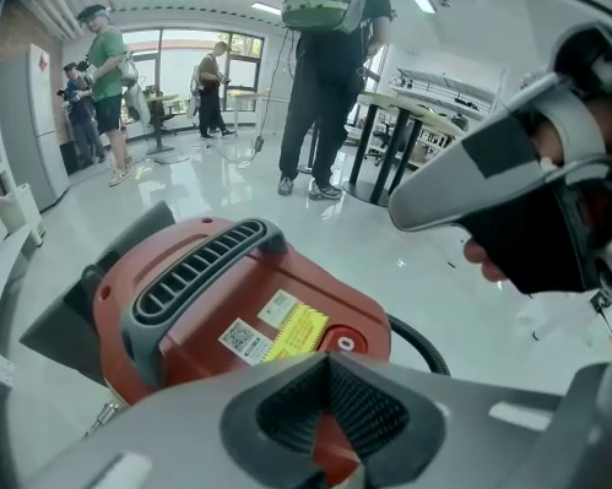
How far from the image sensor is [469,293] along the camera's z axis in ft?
2.323

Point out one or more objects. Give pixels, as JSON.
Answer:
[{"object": "backpacked person", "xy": [328, 75]}]

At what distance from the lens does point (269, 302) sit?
0.452 ft

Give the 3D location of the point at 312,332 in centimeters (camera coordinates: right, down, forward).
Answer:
(0.4, 6.6, 12.9)

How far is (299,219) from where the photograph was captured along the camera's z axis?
1.011 metres

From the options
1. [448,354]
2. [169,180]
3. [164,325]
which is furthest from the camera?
[169,180]

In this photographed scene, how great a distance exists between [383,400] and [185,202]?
4.265ft

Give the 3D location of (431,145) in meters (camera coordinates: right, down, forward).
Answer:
(2.028, -1.740, 2.555)

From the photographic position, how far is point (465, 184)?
59 mm

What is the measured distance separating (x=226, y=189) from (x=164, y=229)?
1201 millimetres

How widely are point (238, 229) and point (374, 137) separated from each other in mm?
3310

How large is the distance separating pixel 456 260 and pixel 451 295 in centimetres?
36.9

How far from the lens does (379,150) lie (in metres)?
2.954

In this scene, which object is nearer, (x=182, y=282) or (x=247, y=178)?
(x=182, y=282)

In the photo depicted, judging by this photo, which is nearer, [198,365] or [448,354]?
[198,365]

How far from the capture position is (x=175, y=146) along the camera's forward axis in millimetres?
2290

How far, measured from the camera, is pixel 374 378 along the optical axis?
65 mm

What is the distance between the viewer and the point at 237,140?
8.905 ft
